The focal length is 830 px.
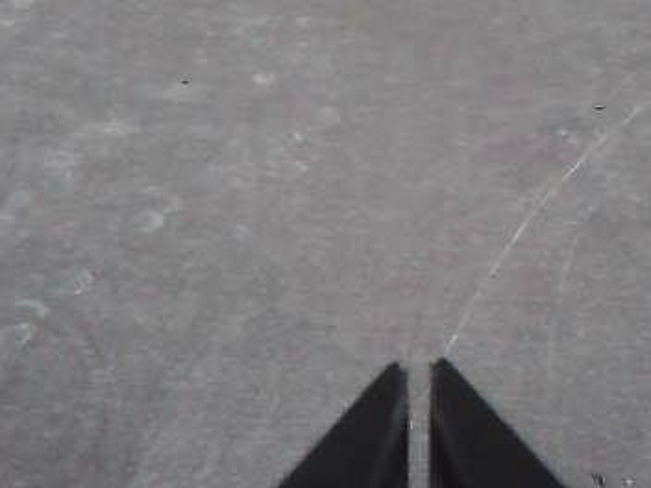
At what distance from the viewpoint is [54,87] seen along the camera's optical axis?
0.436 meters

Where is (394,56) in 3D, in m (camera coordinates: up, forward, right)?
(0.111, 0.486, 0.041)

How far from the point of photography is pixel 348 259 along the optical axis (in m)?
0.335

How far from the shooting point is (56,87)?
43.6 centimetres

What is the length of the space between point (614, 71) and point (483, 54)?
0.264 ft

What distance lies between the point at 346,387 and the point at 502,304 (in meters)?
0.073

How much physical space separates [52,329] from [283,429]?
9.1 cm

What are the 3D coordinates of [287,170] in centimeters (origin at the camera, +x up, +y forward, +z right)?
(3.4, 38.4, -1.7)

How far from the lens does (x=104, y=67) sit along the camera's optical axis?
45.6cm

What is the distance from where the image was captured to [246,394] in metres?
0.279

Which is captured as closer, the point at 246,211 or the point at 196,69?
the point at 246,211

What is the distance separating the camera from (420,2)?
0.552m

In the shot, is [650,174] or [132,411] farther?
[650,174]

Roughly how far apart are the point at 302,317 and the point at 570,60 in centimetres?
28.1

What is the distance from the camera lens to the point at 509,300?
1.046 feet

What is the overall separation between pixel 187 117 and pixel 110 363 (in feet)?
0.542

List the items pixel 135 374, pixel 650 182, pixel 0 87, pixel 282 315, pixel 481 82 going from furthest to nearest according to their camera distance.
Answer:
pixel 481 82
pixel 0 87
pixel 650 182
pixel 282 315
pixel 135 374

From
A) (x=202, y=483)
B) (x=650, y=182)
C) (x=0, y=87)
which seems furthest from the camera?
(x=0, y=87)

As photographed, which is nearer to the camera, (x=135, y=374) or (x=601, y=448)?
(x=601, y=448)

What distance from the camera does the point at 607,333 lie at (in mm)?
306

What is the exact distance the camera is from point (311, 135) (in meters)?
0.410

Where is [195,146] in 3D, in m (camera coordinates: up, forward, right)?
(0.046, 0.397, -0.061)

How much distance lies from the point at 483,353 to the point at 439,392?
191 millimetres
